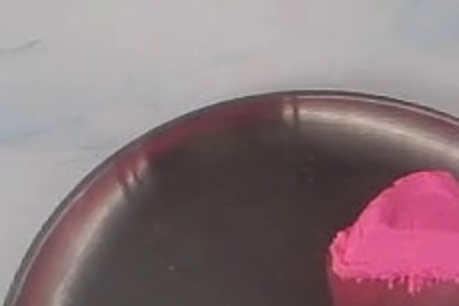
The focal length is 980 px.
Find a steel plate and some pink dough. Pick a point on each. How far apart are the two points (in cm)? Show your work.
Steel plate: pixel (189, 241), depth ≈ 37.9 cm
Pink dough: pixel (421, 237), depth ≈ 39.1 cm
Difference in the image plane ≈ 9.1 cm
Depth difference = 39.1 - 37.9 = 1.2 cm
Straight-line distance = √(difference in the image plane² + depth difference²) = √(9.1² + 1.2²) = 9.2 cm
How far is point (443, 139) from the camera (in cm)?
41.9
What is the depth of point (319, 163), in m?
0.410
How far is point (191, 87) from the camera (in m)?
0.439
